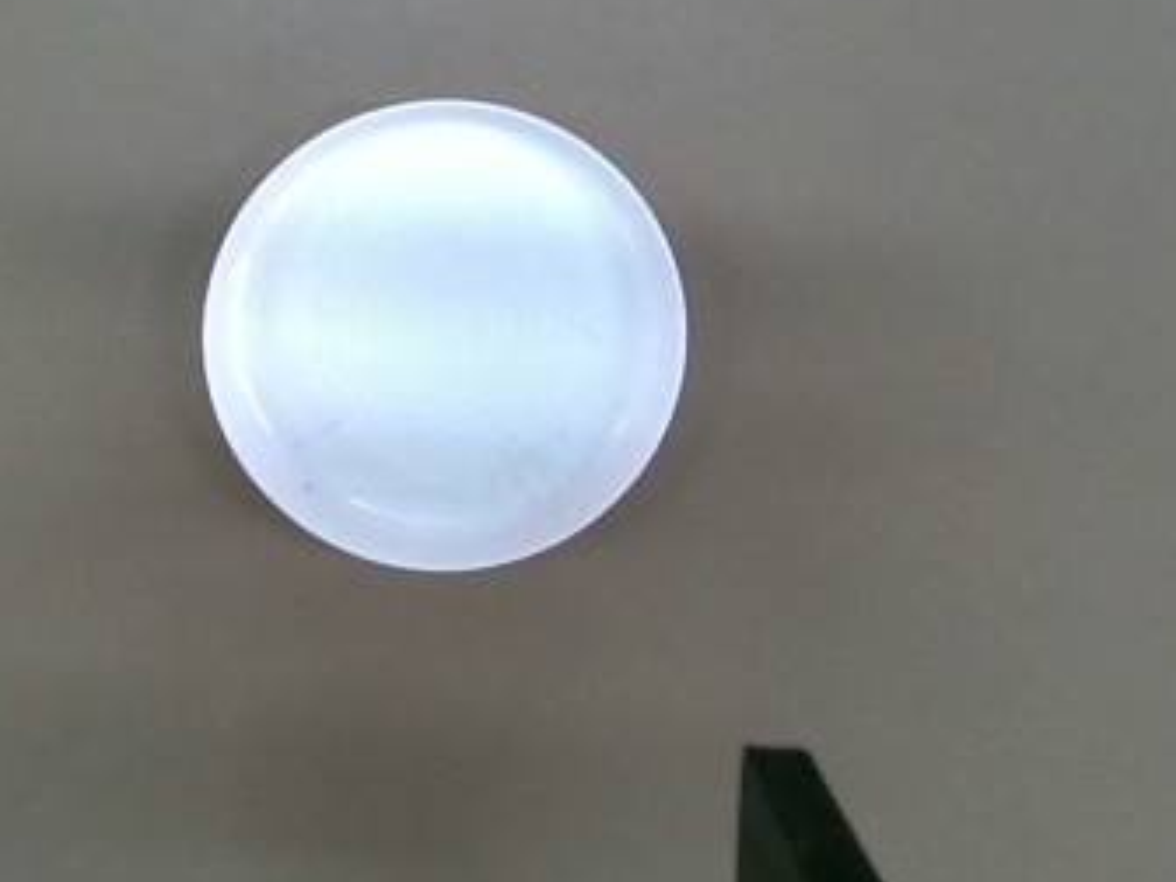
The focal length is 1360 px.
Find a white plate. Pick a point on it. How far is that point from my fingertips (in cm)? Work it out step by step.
Where the fingertips would meet: at (353, 778), depth ≈ 16.4 cm
White plate: at (446, 288), depth ≈ 52.6 cm
Ahead = object depth − fingertip depth = 52.6 − 16.4 = 36.2 cm
Right of the fingertips ≈ 1.2 cm
Down from the fingertips ≈ -5.9 cm
Straight-line distance = √(ahead² + right² + down²) = √(36.2² + 1.2² + (-5.9)²) = 36.7 cm
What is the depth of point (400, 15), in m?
0.511
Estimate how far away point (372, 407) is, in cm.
53.4
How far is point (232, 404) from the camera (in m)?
0.522
